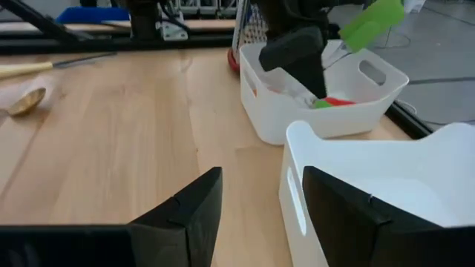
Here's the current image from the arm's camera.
[request] If the camera panned right, would the gold ladle at (27, 103)'s distance from the centre of the view grow?
A. no
B. yes
[reply] B
[request] Imagine arms parked at each side of the frame. Which arm, right or left, would need to stretch less to reach the gold ladle at (27, 103)?
A. left
B. right
[reply] A
